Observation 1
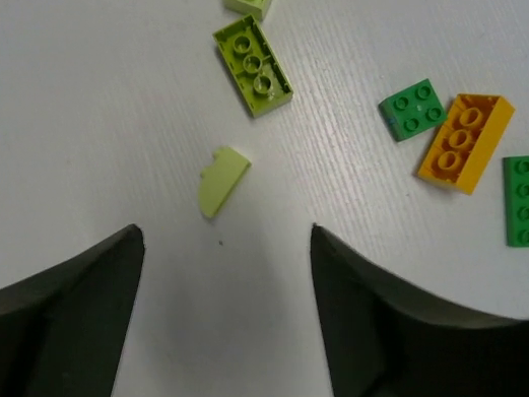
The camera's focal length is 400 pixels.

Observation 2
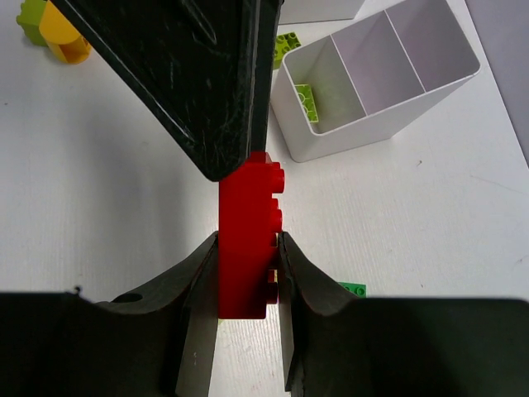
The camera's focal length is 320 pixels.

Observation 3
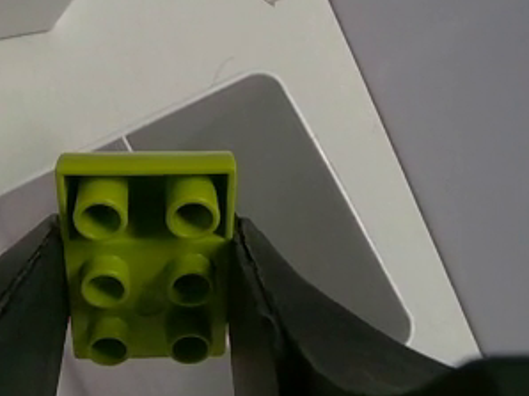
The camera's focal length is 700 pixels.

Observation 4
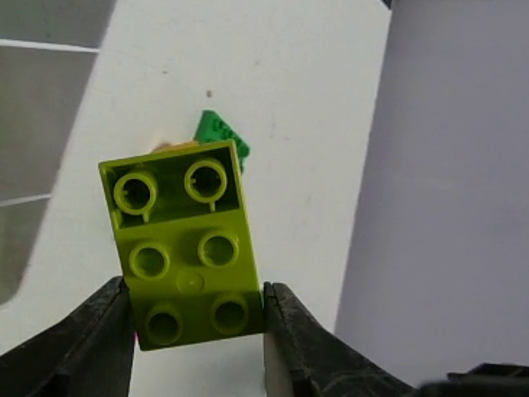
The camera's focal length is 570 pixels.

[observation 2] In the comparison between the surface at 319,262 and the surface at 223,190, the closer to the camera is the surface at 223,190.
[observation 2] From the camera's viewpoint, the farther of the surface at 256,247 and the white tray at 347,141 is the white tray at 347,141.
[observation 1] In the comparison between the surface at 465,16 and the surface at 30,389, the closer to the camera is the surface at 30,389.
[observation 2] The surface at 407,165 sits 40.3 cm from the camera.
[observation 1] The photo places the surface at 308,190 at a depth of 29.8 cm.
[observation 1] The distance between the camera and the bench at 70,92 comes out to 30.3 cm.
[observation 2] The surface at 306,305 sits 6.9 cm from the camera.
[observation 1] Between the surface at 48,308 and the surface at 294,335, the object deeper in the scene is the surface at 294,335.
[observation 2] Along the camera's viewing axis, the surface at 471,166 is 42.2 cm out.
